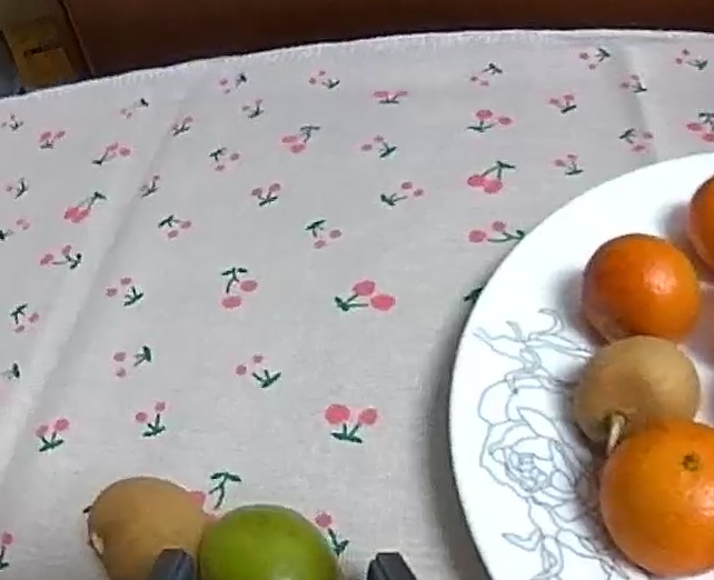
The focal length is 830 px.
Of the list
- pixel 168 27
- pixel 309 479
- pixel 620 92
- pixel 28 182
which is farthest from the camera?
pixel 168 27

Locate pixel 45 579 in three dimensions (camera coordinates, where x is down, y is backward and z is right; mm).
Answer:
(73, -191, -79)

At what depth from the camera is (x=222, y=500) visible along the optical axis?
0.666 feet

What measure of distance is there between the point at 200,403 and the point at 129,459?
1.02 inches

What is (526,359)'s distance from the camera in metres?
0.206

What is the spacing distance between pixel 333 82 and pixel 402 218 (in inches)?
3.92

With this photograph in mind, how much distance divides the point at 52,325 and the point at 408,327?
0.120 meters

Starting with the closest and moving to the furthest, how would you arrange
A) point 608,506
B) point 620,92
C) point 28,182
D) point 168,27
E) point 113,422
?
point 608,506, point 113,422, point 620,92, point 28,182, point 168,27

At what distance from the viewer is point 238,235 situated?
0.925 feet

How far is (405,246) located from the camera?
0.264 metres

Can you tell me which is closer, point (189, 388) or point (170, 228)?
point (189, 388)

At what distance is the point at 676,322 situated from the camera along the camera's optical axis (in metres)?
0.193

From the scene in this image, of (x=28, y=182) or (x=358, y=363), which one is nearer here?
(x=358, y=363)

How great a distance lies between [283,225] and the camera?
282 mm

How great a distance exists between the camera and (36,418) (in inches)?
9.22

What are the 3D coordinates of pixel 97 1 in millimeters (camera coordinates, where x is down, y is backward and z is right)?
(-152, -395, -130)

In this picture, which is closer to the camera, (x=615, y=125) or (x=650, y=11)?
(x=615, y=125)

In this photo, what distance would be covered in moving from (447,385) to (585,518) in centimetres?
6.0

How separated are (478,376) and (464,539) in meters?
0.040

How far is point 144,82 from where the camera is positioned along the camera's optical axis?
378 mm

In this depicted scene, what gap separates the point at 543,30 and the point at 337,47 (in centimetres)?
9.4

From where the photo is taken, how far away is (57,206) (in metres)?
0.319

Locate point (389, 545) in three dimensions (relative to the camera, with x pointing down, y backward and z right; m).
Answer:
(0.059, -0.187, 0.008)
